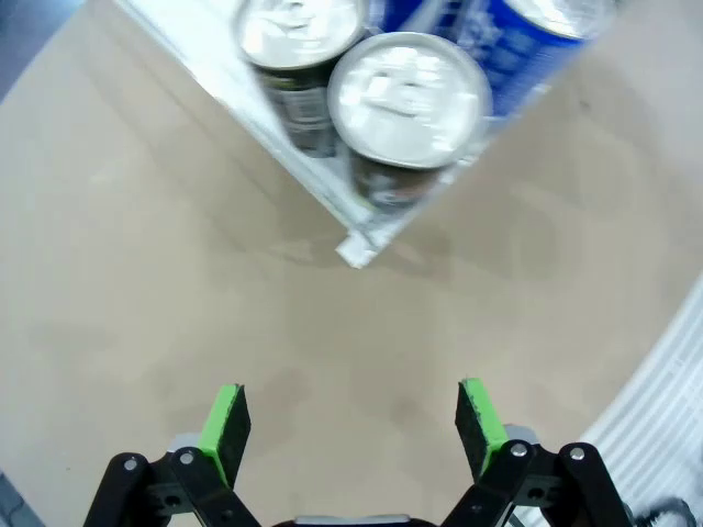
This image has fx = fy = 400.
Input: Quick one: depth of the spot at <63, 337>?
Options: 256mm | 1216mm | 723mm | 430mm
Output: 256mm
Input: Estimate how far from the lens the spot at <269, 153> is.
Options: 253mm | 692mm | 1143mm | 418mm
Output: 253mm
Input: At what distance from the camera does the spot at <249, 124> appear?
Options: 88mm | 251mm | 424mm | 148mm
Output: 251mm
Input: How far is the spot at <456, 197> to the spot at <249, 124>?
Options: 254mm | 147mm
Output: 147mm
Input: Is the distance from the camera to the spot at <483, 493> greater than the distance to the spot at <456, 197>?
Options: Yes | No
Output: No
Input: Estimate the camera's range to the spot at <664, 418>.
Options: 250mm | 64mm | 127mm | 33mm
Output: 250mm
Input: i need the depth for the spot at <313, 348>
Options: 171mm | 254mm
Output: 254mm
